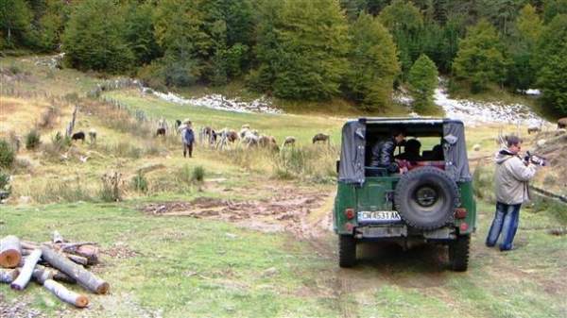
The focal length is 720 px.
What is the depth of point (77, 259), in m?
8.25
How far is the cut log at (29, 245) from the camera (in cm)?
802.3
